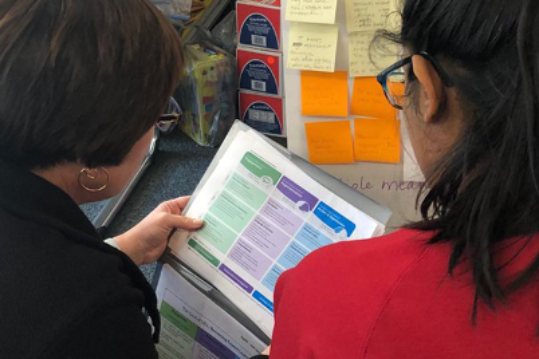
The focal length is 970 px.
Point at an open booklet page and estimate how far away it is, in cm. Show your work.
Position in the image: (260, 223)
Endpoints: (193, 271), (335, 180)
Apparent size = sqrt((335 - 193)^2 + (271 - 180)^2) = 169 px
Physical size ≈ 20.2 cm
Distance = focal length * physical size / apparent size = 970 * 20.2 / 169 = 115.9 cm
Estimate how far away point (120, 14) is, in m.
0.899
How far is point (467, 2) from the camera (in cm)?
78.3
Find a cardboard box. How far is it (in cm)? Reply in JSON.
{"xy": [259, 16], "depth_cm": 183.9}
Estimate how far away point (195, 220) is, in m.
1.154
